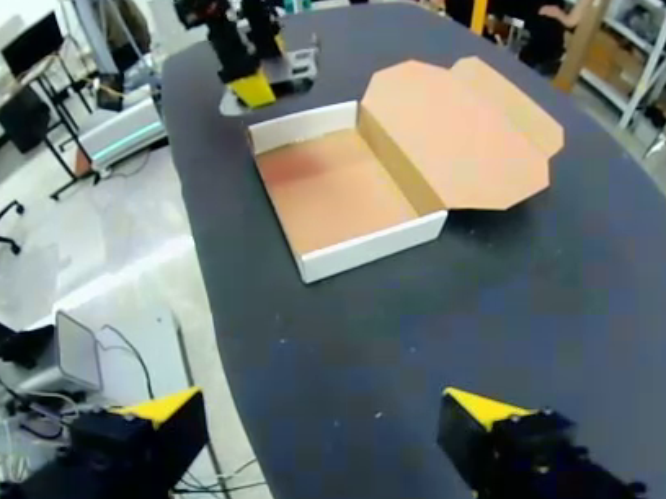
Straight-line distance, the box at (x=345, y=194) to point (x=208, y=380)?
85.2 cm
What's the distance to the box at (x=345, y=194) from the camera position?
36.8 cm
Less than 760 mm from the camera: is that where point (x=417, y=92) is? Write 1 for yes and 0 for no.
1
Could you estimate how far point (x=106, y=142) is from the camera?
140.0 cm
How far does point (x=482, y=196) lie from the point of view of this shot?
29.6 cm
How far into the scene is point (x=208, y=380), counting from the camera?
95.7 cm
